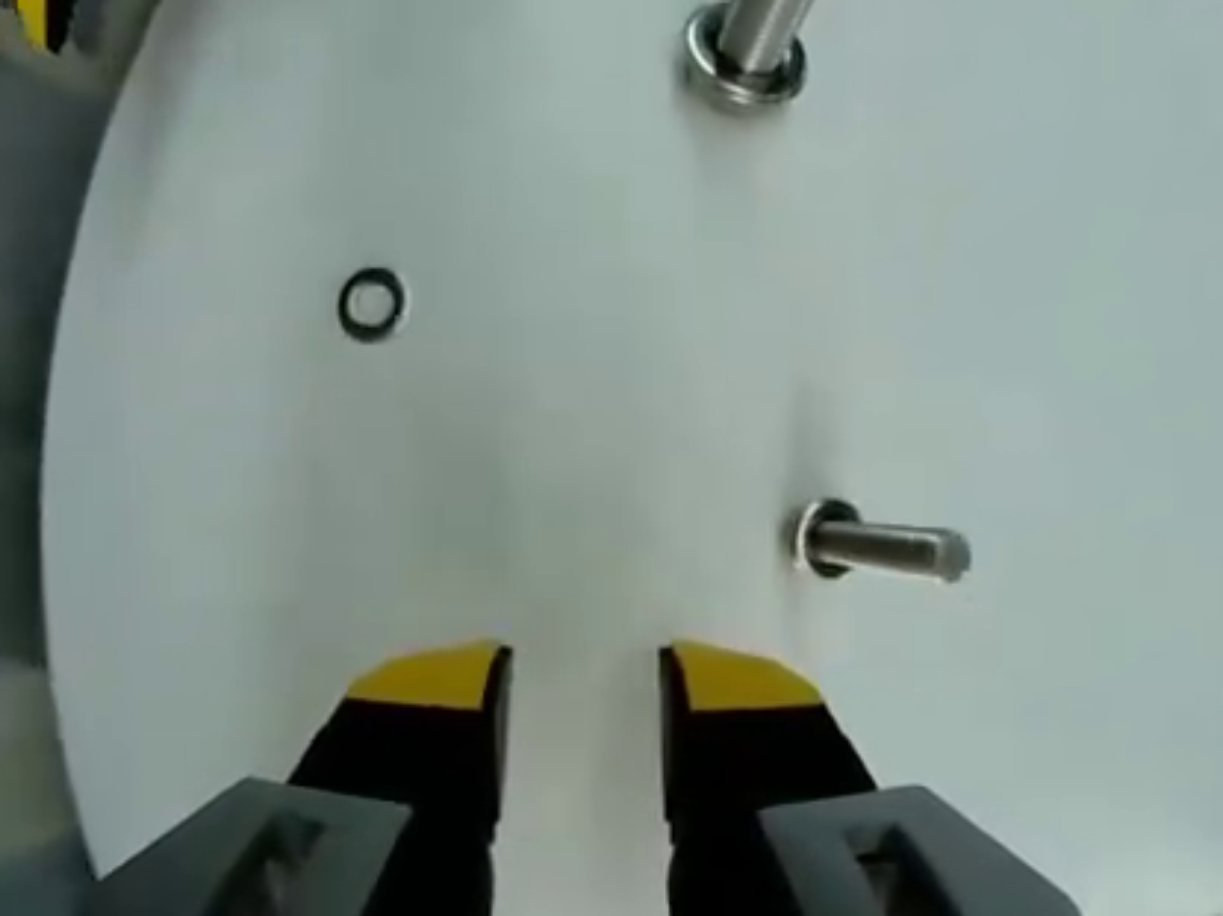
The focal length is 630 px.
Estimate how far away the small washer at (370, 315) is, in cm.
16.6
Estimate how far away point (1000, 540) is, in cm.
14.8
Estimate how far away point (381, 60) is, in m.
0.17
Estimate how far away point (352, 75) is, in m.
0.17
